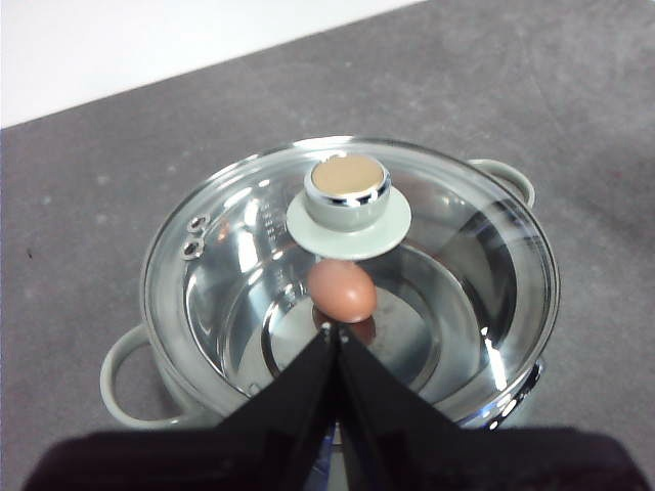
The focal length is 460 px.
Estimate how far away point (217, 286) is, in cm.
31.7
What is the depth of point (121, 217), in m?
0.530
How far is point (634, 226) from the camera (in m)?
0.458
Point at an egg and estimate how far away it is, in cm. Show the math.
Position in the image: (343, 292)
Edge pixels: (309, 291), (376, 291)
Apparent size = 376 - 309 = 67 px
True size ~ 4.2 cm
Depth = focal length * true size / apparent size = 460 * 4.2 / 67 = 28.8 cm
